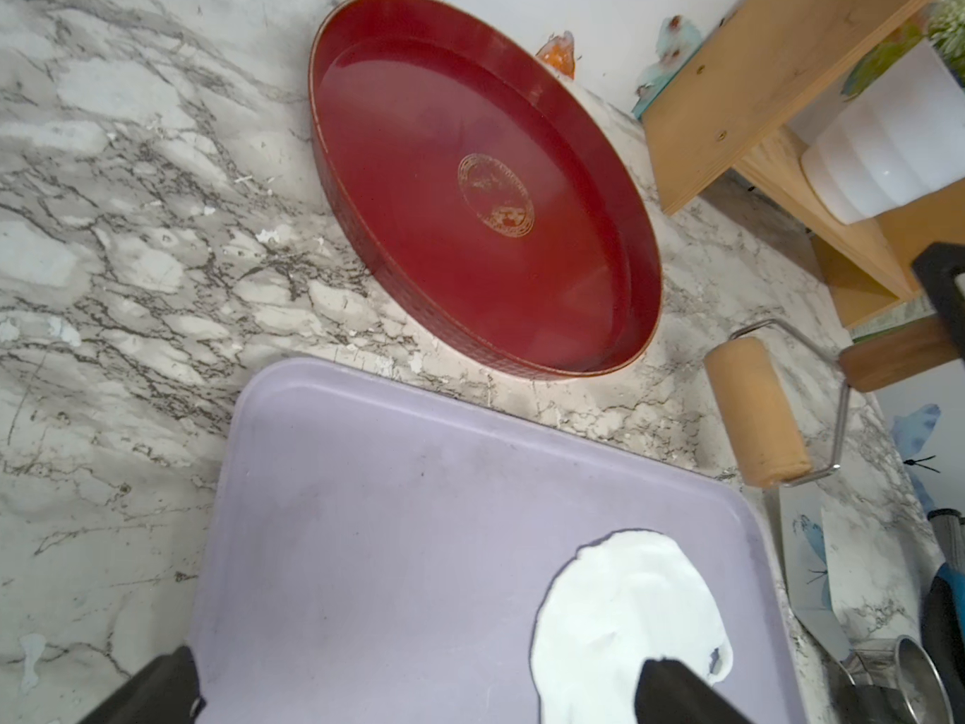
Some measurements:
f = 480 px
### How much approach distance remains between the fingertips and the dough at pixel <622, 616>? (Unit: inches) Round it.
5 in

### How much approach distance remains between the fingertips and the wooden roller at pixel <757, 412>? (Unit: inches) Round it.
8 in

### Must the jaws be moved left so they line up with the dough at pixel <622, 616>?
no

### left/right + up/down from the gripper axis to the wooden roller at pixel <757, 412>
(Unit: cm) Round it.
right: 22 cm and down: 5 cm

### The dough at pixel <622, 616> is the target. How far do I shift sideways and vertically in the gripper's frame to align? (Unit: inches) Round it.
right: 5 in and down: 5 in

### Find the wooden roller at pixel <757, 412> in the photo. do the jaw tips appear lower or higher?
lower

